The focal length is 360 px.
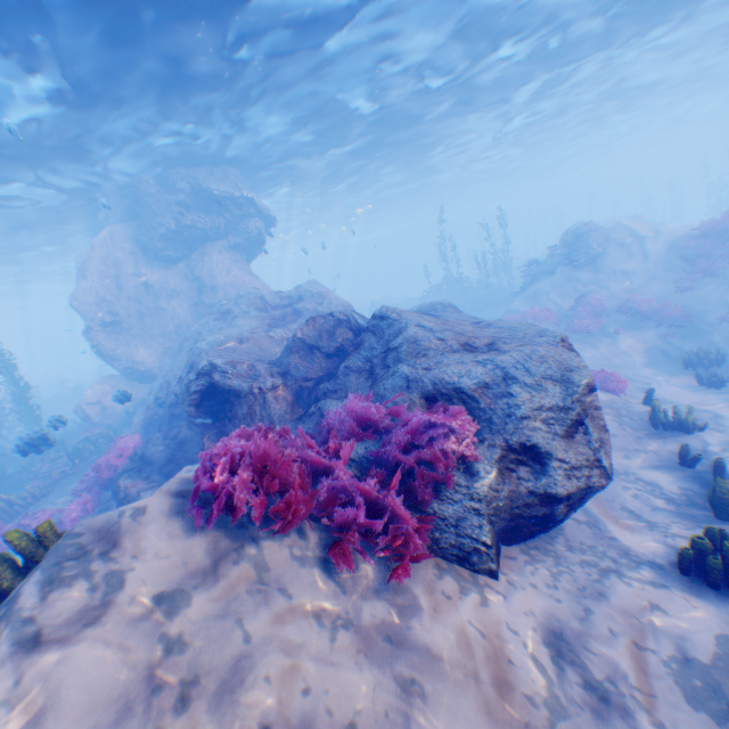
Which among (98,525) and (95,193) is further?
(95,193)

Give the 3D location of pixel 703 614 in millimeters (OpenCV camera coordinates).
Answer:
(3559, 2626, 3828)

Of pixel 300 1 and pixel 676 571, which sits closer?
pixel 676 571

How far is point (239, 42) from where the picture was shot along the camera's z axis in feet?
37.4

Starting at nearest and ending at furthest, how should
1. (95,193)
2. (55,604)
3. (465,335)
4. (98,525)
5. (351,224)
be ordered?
(55,604) → (98,525) → (465,335) → (95,193) → (351,224)

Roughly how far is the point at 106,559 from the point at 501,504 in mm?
4138

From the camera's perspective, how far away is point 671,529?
17.9 feet

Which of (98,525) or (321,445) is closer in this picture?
(98,525)

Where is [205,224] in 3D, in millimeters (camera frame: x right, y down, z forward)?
(-8467, -7435, 19422)

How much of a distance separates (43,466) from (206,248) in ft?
41.3

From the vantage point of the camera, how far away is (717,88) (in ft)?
102

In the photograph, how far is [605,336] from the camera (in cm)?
1559

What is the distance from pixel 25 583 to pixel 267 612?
69.6 inches

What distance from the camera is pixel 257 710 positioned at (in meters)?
2.28

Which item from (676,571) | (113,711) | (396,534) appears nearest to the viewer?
(113,711)

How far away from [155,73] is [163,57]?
843mm

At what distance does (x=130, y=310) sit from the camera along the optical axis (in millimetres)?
18906

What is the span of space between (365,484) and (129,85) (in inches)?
604

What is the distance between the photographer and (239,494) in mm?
3193

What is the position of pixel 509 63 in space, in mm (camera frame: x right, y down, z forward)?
(6861, -14232, 17219)

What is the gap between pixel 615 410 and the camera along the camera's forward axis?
9.38m

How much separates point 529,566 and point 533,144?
39.6m

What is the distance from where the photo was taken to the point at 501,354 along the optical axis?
607 centimetres
